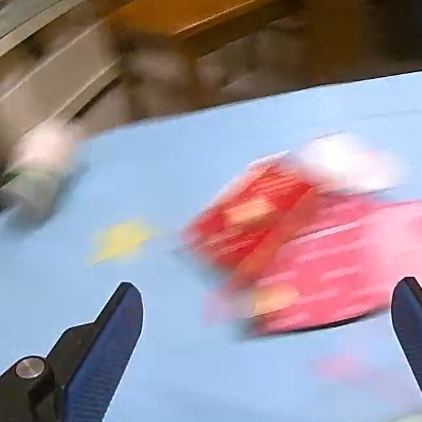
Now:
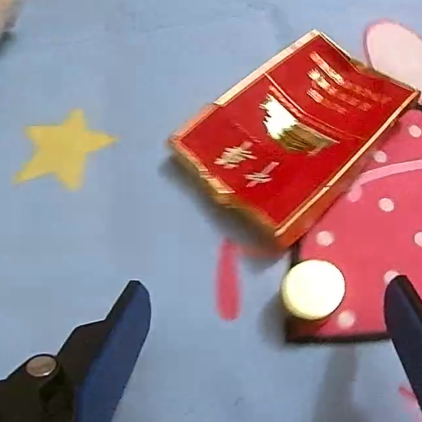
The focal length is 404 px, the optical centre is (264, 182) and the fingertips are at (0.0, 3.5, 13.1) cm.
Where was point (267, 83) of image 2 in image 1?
[247, 187]
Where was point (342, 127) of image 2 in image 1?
[295, 208]
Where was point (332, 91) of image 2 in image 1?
[292, 186]
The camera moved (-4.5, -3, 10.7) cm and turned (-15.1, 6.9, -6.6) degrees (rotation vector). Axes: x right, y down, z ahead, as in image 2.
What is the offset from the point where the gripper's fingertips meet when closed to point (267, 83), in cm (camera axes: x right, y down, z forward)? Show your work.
In image 1: (247, 187)
Lens distortion: small
With the camera's turn undone = (247, 187) rotated by (15.1, -6.9, 6.6) degrees = (202, 73)
Shift in x = 202 - 267 = -65 px
Pixels from centre = 202 - 264 = -62 px
Depth = (focal length * move right - pixels from centre * move ahead) / shift = (404 * (-4.5) - (-62) * 10.7) / (-65) = (-1818 - (-663.4)) / (-65) = -1154.6 / (-65) = 17.8 cm
Right of the camera ~ 0.2 cm
Down from the camera ~ -4.5 cm
From the fingertips = (right, down, depth) - fingertips = (0.2, -4.5, 17.8) - (0.0, 3.5, 13.1) = (0.2, -8.0, 4.7) cm
Would the fingertips close on that exact spot? no
